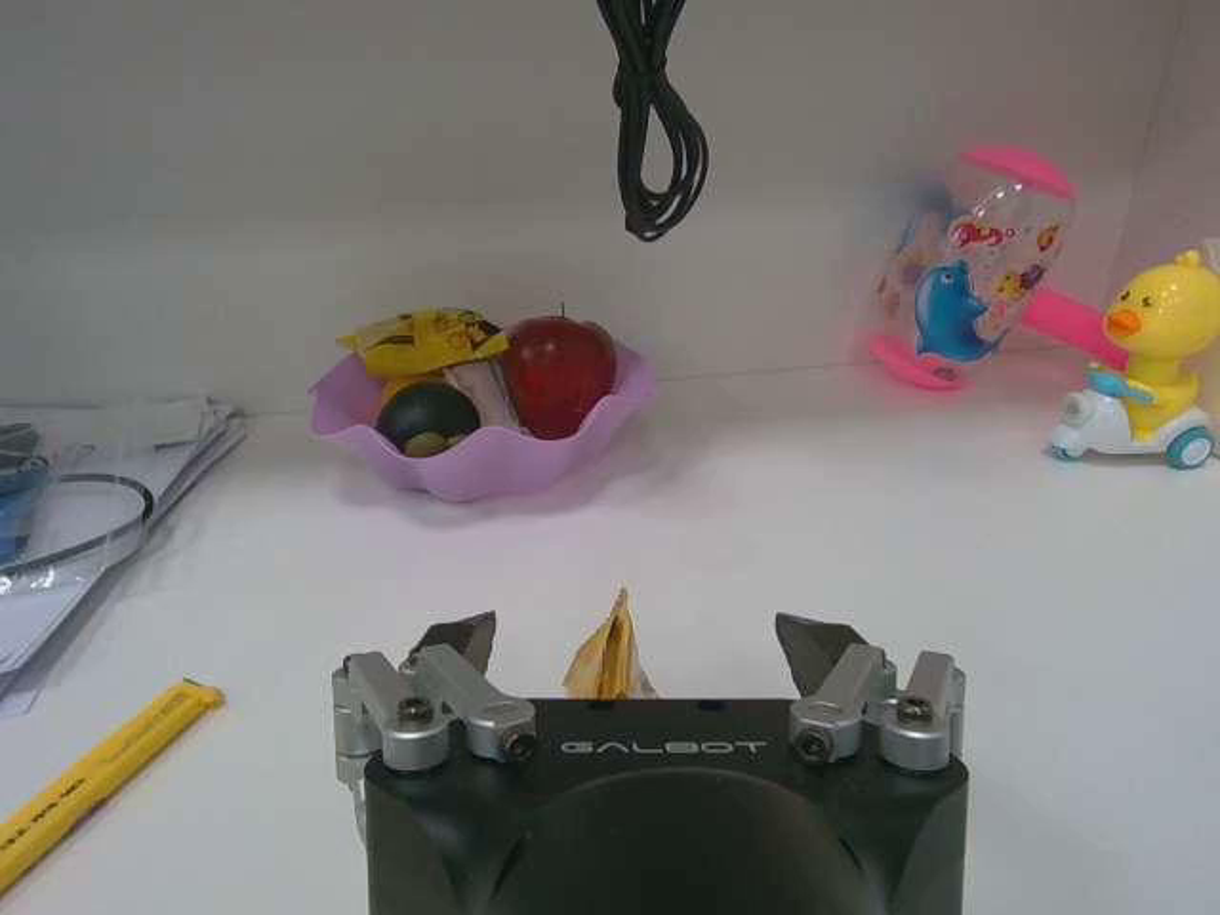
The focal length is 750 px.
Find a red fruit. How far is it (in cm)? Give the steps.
Position in the image: (561, 363)
Opposite edges: (506, 377), (614, 377)
Size in pixels = 614 - 506 = 108 px
Physical size ≈ 6.9 cm
Depth = focal length × physical size / size in pixels = 750 × 6.9 / 108 = 47.9 cm
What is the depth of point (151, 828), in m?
0.246
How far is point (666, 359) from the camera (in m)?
0.610
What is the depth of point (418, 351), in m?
0.472
